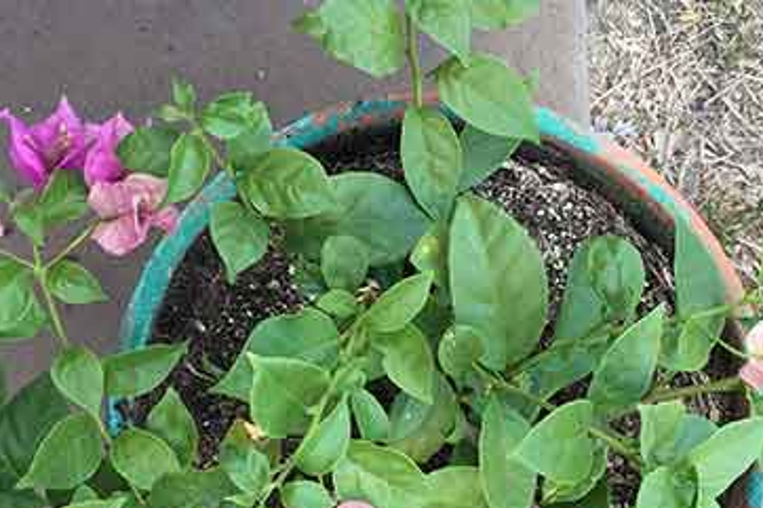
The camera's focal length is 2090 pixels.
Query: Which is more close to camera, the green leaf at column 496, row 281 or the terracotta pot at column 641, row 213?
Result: green leaf
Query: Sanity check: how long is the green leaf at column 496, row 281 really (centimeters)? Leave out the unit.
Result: 6.8
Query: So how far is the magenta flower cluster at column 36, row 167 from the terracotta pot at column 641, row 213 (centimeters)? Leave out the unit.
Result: 31.4
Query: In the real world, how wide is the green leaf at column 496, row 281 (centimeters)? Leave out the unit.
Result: 3.8
